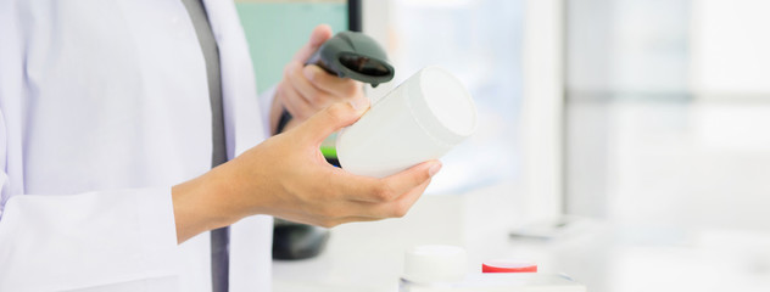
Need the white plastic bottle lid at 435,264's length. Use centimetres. About 4.8 cm
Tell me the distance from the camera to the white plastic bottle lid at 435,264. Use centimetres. About 83.2 cm
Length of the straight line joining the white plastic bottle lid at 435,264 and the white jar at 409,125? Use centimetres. About 12.6 cm
